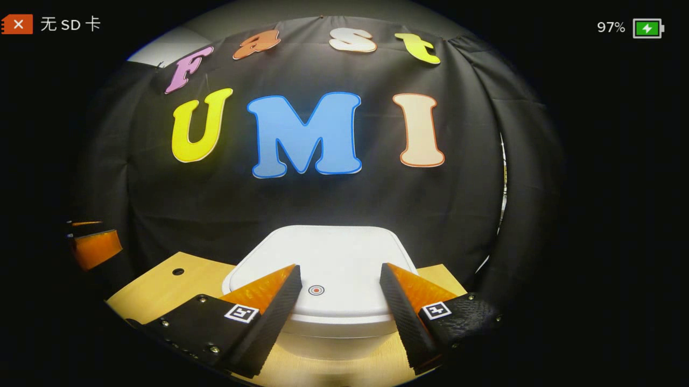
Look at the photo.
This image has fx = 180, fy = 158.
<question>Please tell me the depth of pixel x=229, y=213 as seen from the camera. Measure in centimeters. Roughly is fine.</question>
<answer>It's about 49cm away.</answer>
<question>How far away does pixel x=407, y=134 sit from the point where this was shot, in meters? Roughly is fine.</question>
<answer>Approximately 0.48m.</answer>
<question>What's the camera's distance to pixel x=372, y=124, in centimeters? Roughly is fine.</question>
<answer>I'd estimate 47cm.</answer>
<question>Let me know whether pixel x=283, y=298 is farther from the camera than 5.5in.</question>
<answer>nope</answer>
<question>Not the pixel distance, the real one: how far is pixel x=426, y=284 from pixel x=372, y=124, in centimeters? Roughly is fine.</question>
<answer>Best guess: 49cm.</answer>
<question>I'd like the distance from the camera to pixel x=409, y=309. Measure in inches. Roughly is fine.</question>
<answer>The camera is 3in from pixel x=409, y=309.</answer>
